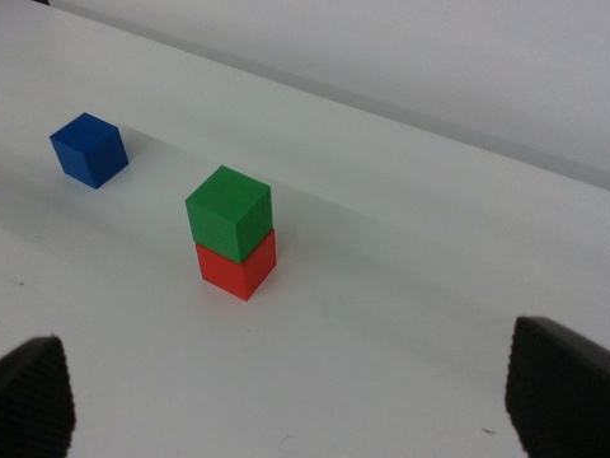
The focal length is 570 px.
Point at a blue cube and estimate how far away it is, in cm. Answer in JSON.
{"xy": [88, 146], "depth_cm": 58.7}
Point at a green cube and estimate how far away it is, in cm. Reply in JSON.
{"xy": [230, 202], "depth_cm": 44.7}
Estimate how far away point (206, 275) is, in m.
0.516
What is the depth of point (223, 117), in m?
0.687
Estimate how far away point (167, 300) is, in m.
0.511
